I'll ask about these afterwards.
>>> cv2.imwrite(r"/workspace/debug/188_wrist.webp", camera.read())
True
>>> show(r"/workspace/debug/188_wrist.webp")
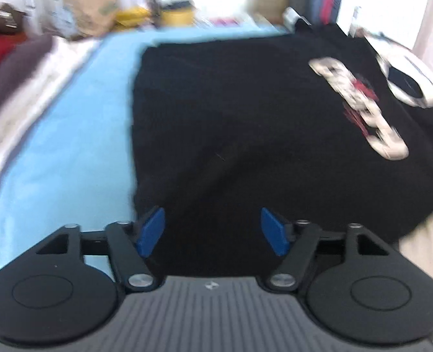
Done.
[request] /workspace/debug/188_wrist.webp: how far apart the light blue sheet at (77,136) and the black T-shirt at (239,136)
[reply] 226 mm.
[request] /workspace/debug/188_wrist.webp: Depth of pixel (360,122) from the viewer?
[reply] 288 mm.
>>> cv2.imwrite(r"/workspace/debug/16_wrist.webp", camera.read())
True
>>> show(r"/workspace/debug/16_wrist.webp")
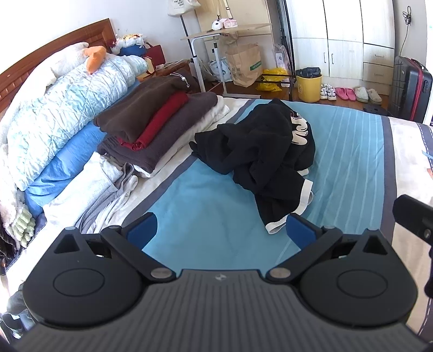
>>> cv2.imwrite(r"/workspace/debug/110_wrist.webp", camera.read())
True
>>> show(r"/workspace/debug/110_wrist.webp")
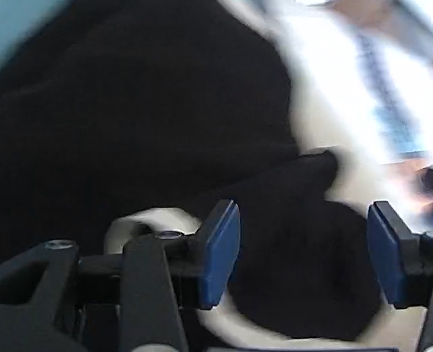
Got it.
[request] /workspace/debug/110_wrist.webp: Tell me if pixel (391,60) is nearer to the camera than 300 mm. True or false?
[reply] False.
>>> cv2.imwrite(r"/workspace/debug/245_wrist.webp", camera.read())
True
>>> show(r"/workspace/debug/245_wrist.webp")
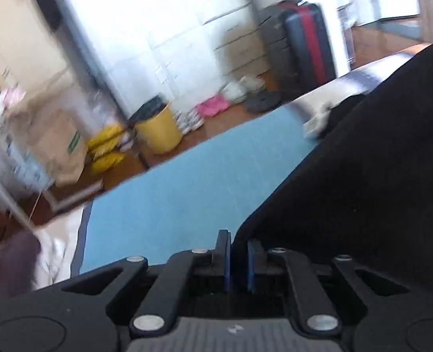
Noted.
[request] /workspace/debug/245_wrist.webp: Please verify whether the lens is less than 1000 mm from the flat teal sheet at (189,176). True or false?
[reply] True.
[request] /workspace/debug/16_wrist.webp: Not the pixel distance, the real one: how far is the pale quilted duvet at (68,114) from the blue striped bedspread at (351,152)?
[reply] 876 mm.
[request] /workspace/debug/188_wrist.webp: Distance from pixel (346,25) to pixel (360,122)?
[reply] 1156 mm.
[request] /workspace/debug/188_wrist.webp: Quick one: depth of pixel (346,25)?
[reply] 998 mm.
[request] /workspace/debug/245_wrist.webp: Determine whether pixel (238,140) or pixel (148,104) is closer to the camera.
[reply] Pixel (238,140).
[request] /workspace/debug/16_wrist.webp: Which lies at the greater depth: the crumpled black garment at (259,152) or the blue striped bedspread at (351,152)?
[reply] The blue striped bedspread.
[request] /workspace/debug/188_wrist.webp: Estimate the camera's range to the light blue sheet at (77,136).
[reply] 300 mm.
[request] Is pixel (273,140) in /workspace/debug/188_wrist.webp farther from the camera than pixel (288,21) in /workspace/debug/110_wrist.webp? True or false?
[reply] False.
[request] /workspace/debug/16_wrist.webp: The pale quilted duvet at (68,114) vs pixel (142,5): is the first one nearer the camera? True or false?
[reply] True.
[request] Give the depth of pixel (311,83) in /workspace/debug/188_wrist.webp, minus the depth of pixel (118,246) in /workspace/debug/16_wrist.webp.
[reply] 261 mm.
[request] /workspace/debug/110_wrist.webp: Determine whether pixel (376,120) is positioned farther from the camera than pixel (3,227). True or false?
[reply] True.
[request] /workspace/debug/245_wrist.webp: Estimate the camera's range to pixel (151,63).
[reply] 1712 mm.
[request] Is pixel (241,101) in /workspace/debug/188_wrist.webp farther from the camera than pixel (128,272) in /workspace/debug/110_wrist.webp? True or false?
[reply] True.
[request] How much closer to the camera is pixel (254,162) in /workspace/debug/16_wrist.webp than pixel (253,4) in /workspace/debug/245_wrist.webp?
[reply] 1322 mm.
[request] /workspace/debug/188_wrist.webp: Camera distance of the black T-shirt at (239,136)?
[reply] 273 mm.
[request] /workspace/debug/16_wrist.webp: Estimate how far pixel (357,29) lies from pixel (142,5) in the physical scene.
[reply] 1861 mm.
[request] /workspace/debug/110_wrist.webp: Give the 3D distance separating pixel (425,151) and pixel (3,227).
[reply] 466 mm.
